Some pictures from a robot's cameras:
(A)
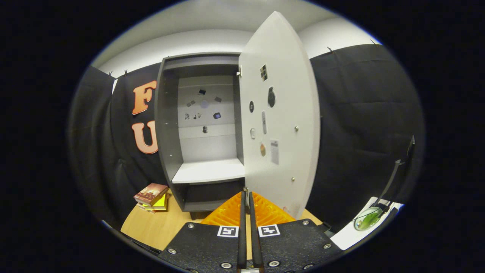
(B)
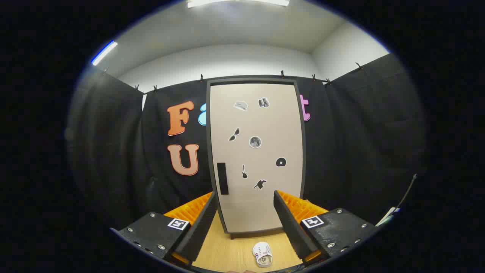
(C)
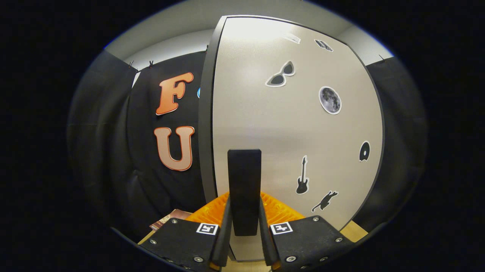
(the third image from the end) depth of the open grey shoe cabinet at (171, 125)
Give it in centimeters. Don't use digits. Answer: Seventeen centimetres.
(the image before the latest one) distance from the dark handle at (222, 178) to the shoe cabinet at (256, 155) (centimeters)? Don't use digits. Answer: Sixteen centimetres.
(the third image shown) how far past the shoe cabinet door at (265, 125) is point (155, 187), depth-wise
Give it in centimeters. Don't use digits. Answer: Forty-nine centimetres.
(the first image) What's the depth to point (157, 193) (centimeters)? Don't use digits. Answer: Eighteen centimetres.
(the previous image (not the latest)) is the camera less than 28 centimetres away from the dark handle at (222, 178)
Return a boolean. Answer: False
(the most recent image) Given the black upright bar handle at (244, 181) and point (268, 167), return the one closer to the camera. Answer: The black upright bar handle at (244, 181).
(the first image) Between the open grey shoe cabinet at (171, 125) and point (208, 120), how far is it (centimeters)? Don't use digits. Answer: Seven centimetres.
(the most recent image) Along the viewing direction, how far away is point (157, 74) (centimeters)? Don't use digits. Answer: Sixty-five centimetres.
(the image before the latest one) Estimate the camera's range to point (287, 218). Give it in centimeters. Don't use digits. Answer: Nine centimetres.
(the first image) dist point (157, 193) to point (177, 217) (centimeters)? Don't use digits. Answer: Seven centimetres.
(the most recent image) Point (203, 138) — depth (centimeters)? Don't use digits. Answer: Fourteen centimetres.
